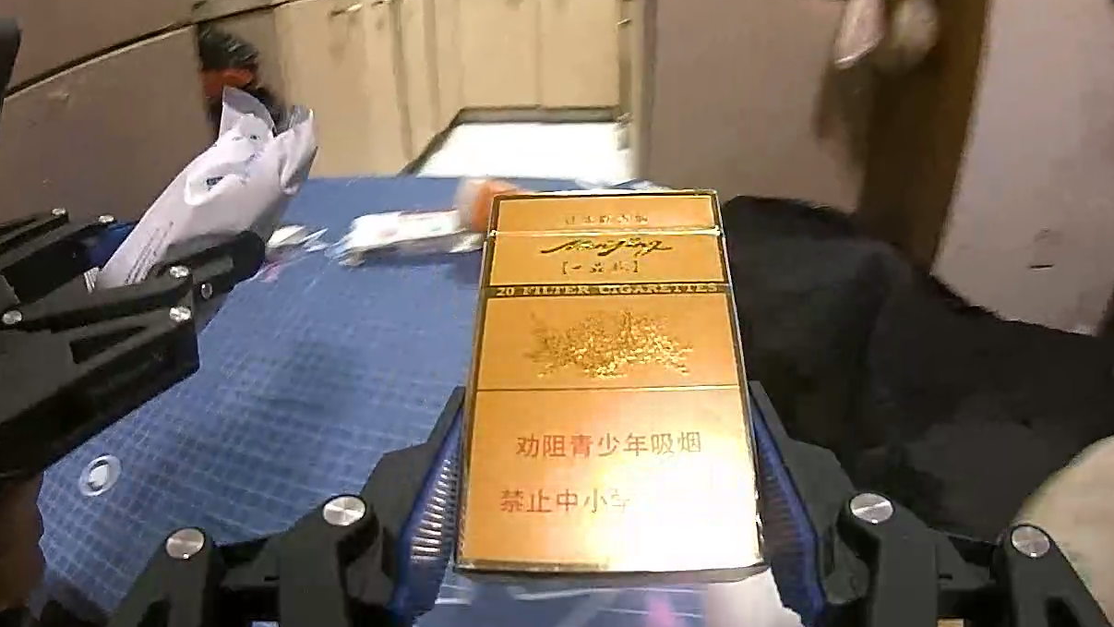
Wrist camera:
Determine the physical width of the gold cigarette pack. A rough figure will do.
Maybe 53 mm.

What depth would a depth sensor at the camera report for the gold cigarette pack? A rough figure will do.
Close to 104 mm.

